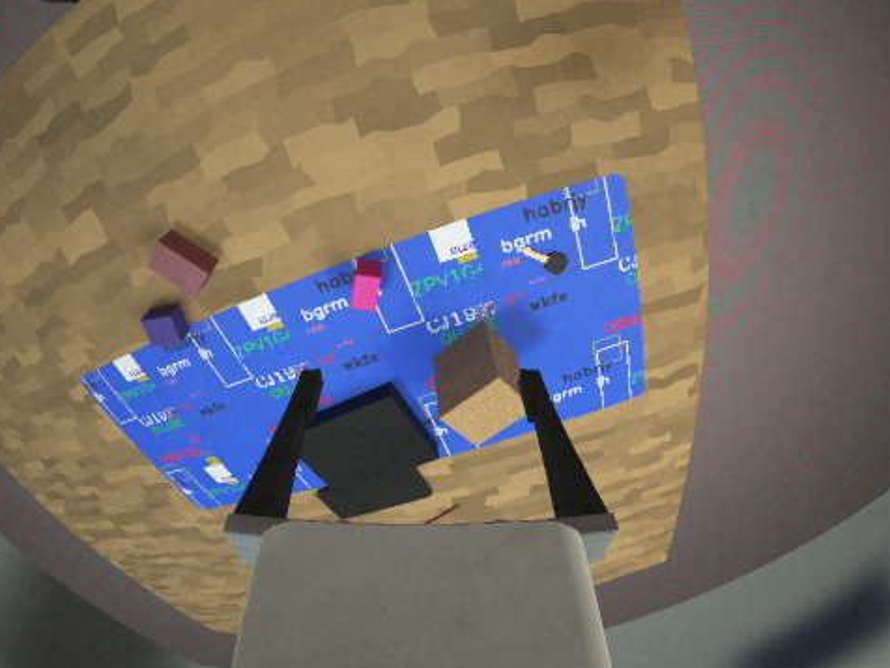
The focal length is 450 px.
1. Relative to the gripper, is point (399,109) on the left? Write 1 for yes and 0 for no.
1
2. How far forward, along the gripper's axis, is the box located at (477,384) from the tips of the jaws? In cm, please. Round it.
16 cm
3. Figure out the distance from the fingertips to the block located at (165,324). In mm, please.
344 mm
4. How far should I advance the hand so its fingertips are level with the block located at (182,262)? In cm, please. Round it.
21 cm
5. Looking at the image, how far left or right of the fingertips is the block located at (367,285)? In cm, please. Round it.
4 cm left
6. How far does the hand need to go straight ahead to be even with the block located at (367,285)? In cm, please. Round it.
21 cm
